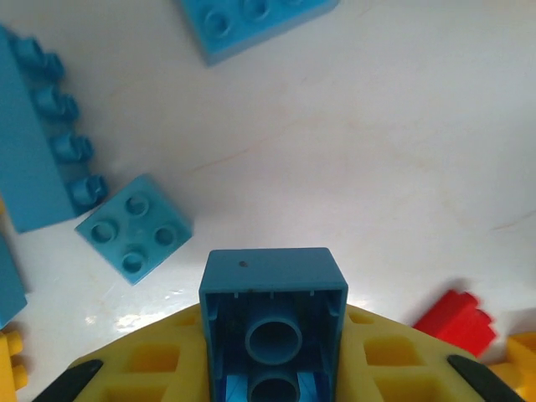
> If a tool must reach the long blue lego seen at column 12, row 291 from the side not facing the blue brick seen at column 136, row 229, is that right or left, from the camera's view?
Left
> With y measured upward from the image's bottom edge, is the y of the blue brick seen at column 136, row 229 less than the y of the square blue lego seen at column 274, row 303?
No
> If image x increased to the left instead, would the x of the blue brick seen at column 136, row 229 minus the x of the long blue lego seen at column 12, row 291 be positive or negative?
Negative
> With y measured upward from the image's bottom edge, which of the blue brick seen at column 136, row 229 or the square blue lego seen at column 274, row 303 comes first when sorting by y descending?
The blue brick
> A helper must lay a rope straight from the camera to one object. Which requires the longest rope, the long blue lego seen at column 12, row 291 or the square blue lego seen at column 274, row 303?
The long blue lego
